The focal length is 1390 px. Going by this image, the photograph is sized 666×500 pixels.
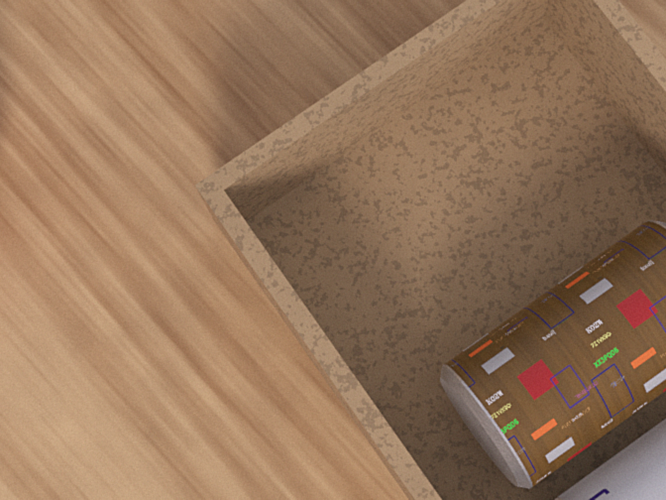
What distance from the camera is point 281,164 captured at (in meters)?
0.624

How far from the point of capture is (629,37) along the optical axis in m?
0.609

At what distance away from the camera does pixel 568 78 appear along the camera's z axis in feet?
2.236

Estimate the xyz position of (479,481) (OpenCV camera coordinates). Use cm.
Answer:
(6.8, 10.7, 64.4)

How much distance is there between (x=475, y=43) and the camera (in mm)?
650

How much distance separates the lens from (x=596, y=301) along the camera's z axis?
597 mm

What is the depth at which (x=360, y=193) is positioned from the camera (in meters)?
0.674

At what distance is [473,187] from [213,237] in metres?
0.128

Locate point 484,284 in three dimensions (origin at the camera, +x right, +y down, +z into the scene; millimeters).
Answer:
(72, 16, 663)

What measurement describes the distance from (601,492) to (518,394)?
55mm

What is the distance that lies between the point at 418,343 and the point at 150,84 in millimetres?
186

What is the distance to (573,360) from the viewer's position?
1.929 ft

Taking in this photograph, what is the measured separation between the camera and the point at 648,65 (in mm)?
606

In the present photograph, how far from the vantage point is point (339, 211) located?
0.672 metres

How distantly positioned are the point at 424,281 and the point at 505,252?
0.041 metres

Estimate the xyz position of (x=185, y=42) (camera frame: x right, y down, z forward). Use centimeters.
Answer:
(-7.4, -10.4, 69.5)
